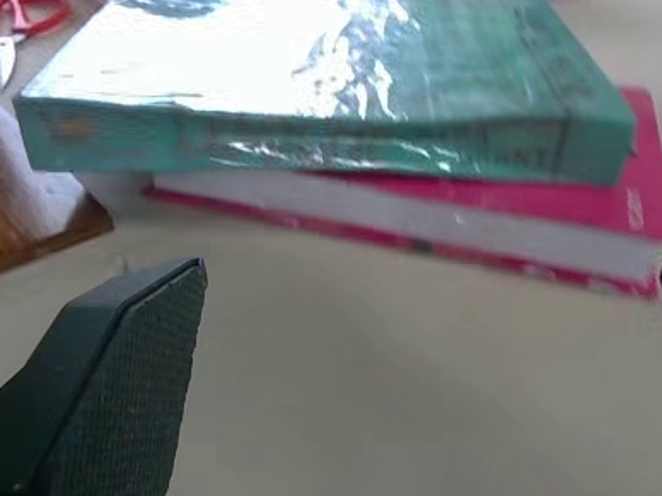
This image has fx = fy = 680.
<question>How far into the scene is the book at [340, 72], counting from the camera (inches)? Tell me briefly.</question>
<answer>The depth of the book at [340, 72] is 10.9 inches.</answer>
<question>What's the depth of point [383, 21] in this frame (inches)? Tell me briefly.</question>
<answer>The z-distance from the camera to point [383, 21] is 12.9 inches.</answer>
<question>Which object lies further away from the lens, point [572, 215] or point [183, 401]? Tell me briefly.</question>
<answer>Ranking point [572, 215] and point [183, 401] by depth, the farther comes out as point [572, 215].</answer>
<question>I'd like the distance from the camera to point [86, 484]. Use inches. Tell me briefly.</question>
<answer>Point [86, 484] has a depth from the camera of 2.5 inches.</answer>
